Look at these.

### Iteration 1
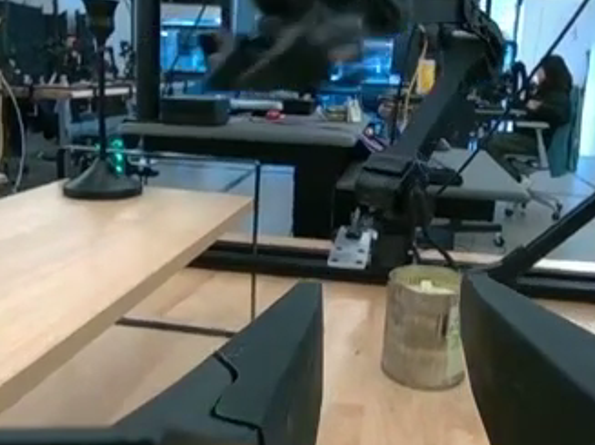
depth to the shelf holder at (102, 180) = 520 mm

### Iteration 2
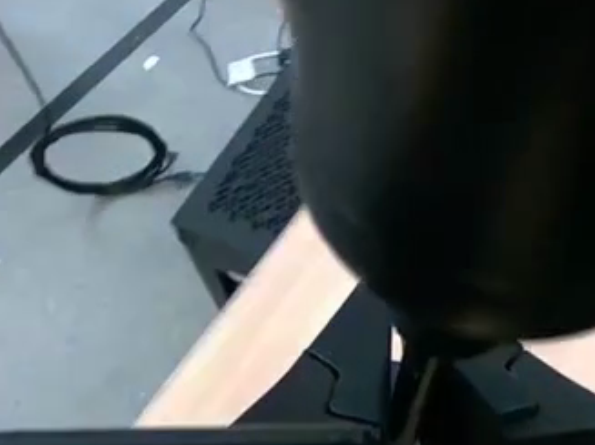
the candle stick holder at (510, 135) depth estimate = 48 mm
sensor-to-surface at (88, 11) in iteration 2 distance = 1798 mm
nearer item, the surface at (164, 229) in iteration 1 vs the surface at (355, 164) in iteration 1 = the surface at (164, 229) in iteration 1

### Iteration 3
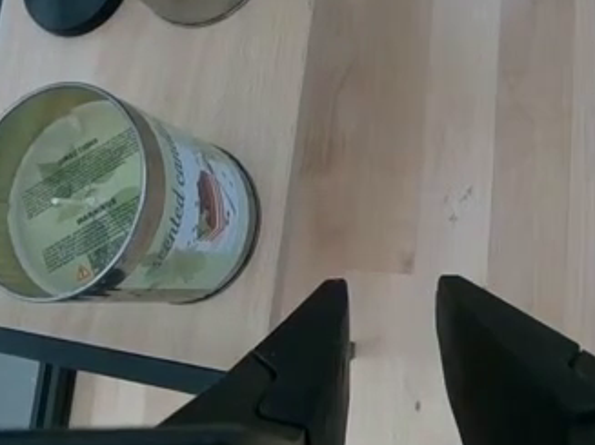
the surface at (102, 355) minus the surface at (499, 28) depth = -140 mm
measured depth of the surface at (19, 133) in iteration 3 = 222 mm
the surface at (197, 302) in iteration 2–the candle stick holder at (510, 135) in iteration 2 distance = 1223 mm
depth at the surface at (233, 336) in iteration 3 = 269 mm
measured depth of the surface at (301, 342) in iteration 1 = 80 mm
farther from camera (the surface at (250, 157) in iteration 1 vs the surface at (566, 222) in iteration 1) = the surface at (250, 157) in iteration 1
